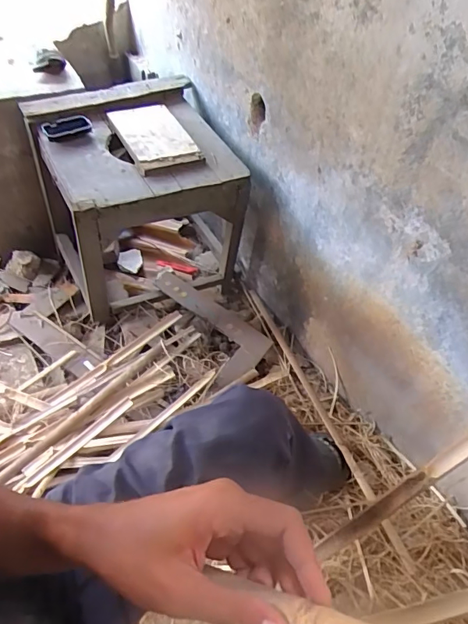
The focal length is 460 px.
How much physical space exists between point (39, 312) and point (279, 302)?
2.131 ft

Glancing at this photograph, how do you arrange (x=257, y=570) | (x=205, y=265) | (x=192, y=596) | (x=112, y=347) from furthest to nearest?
(x=205, y=265) → (x=112, y=347) → (x=257, y=570) → (x=192, y=596)

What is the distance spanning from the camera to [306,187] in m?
0.996

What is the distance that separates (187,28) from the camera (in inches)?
46.47

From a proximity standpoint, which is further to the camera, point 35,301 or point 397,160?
point 35,301

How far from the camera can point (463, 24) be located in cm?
59.9

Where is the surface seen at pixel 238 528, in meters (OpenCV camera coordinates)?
(0.003, 0.130, 0.275)

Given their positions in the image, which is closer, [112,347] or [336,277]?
[336,277]

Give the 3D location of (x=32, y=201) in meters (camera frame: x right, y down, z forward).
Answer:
(-0.560, -0.306, 1.273)

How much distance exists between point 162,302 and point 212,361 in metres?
0.275

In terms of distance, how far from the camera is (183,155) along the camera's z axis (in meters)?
1.046

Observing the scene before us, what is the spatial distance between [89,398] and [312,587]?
874 millimetres

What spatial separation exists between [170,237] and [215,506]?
1285 mm

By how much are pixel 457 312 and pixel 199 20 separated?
93.5 centimetres

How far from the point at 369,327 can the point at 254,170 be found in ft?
1.544

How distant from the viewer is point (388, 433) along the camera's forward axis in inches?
41.76

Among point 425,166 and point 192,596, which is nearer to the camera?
point 192,596

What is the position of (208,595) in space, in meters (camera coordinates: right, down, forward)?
(-0.014, 0.162, 0.263)

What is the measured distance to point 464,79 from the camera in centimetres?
62.1

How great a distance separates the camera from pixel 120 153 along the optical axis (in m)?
1.075

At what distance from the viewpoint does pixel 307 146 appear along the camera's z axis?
0.940 metres

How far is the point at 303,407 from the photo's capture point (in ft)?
3.735

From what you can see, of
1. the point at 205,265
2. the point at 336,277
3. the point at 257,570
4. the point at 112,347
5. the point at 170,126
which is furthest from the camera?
the point at 205,265
